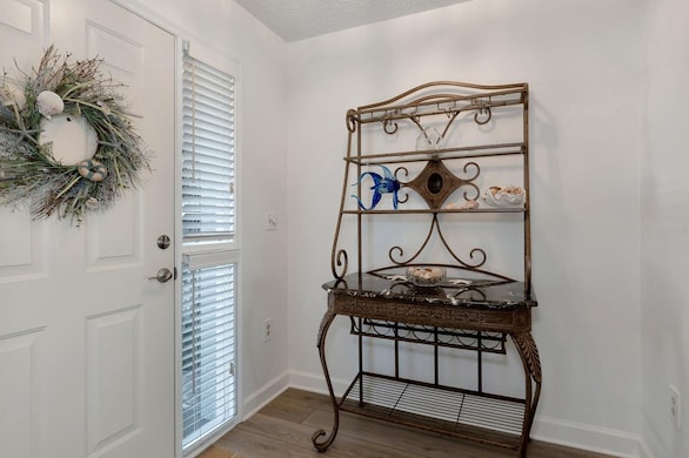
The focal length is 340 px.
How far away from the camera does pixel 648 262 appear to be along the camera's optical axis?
5.18 feet

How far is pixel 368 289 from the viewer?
1709mm

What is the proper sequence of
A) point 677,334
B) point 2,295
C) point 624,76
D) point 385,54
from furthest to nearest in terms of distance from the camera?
1. point 385,54
2. point 624,76
3. point 677,334
4. point 2,295

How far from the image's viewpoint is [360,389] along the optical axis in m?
2.10

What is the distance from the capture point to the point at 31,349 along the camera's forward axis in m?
1.17

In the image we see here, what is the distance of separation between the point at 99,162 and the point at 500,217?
190 cm

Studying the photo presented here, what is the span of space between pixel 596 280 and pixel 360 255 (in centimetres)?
127

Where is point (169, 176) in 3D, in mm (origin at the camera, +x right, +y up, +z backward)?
(-825, 247, -1627)

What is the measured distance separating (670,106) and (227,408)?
8.52ft

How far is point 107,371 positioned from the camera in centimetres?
139

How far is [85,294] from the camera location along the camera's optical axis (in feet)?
4.33

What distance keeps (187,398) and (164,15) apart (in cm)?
186

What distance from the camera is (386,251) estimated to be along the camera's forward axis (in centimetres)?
218

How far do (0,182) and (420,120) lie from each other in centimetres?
191

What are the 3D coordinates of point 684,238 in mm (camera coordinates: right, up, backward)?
(1282, -38, -1274)

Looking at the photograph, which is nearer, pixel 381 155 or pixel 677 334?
pixel 677 334

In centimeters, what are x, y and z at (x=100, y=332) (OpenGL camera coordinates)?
(-97, -41, -137)

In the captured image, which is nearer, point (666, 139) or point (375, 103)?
point (666, 139)

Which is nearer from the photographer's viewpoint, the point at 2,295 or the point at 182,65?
the point at 2,295

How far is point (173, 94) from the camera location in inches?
64.8

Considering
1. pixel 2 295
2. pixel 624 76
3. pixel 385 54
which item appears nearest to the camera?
pixel 2 295

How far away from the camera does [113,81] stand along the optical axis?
4.59ft

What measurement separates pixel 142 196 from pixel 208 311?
70cm
